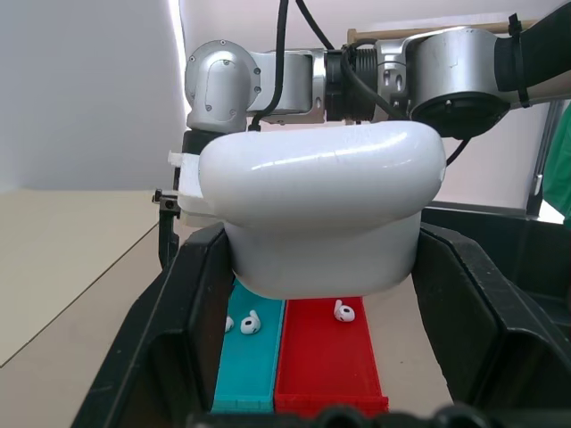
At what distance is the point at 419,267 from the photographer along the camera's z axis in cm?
9.3

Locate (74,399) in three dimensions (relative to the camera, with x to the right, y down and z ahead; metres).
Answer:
(-0.156, 0.136, 0.255)

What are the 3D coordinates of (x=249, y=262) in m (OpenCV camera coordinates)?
(-0.010, 0.012, 0.093)

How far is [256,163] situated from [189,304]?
1.23 inches

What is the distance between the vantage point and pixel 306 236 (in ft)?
0.285

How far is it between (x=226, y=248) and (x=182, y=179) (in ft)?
0.630

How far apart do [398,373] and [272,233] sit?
0.235m

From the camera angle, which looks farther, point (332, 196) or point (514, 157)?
point (514, 157)

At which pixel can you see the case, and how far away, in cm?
(321, 209), 7.5 cm

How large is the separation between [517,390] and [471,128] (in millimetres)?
252

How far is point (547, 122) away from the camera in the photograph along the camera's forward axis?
2.567ft

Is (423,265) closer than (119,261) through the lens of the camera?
Yes

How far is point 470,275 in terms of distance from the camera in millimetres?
69

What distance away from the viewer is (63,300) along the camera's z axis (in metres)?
0.379

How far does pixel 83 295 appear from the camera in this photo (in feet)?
1.267

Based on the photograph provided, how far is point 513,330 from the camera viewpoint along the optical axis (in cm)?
5.9

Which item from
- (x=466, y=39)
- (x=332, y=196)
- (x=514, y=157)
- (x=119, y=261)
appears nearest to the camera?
(x=332, y=196)

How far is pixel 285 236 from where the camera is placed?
0.285ft
